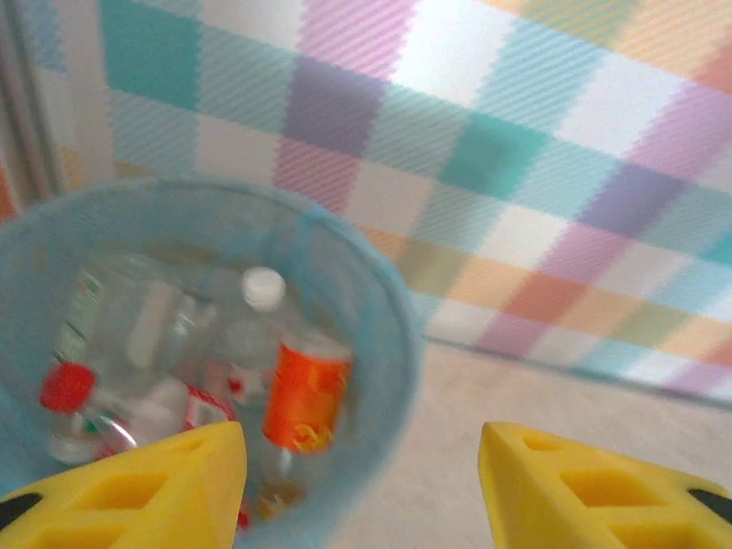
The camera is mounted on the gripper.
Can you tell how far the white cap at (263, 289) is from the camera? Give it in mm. The depth of the white cap at (263, 289) is 359 millimetres.
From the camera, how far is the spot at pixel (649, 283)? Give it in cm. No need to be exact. The distance from the camera to the spot at pixel (649, 283) is 59 centimetres.
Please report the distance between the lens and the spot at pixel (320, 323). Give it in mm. The distance from the camera to the spot at pixel (320, 323) is 370 millimetres.
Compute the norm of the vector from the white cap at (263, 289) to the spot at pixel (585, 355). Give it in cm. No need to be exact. Measured point to point, the white cap at (263, 289) and the spot at pixel (585, 355) are 57 centimetres apart.
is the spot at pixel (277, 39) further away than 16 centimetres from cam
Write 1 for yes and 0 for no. 1
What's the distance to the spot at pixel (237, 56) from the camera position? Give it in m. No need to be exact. Relative to the camera, the spot at pixel (237, 56) sits at a depth of 0.41 metres.
